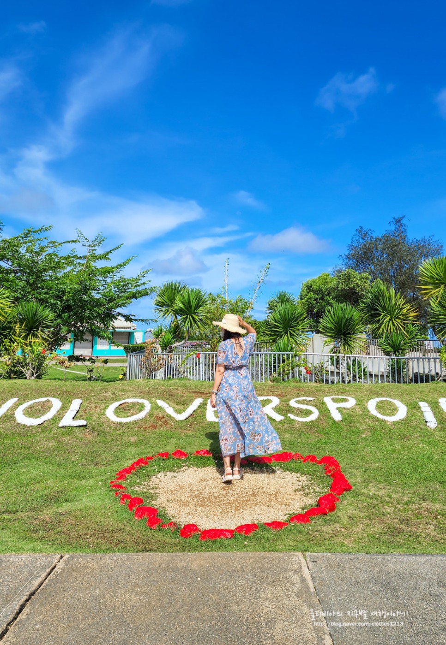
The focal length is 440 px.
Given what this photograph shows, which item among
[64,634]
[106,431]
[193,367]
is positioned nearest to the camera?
[64,634]

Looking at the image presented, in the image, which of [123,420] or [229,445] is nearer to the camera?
[229,445]

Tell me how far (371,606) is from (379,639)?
25 cm

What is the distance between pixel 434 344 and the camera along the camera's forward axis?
18.0m

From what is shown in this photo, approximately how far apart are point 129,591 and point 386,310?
1422 centimetres

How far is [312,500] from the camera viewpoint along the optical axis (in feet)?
14.8

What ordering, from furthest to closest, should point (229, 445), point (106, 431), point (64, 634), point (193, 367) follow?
1. point (193, 367)
2. point (106, 431)
3. point (229, 445)
4. point (64, 634)

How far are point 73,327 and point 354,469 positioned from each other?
1317 cm

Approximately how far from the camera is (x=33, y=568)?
2.93m

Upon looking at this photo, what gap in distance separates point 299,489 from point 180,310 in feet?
34.2

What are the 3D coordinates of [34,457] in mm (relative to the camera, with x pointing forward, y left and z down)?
(6594, 2848, 2041)

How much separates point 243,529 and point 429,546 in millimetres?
1491

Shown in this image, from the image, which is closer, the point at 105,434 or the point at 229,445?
the point at 229,445

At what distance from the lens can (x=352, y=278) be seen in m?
37.9

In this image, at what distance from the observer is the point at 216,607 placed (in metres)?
2.49

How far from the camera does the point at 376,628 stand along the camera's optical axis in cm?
231

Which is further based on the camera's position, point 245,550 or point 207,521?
point 207,521

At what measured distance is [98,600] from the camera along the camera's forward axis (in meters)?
2.57

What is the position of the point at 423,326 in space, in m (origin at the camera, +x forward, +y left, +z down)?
(19.05, -8.77, 0.16)

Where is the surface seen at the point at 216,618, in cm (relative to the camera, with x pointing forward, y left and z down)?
(238, 4, 163)

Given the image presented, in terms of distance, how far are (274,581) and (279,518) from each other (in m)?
1.33

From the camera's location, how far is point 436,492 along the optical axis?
4.88m

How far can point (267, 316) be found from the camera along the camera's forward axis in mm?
15273
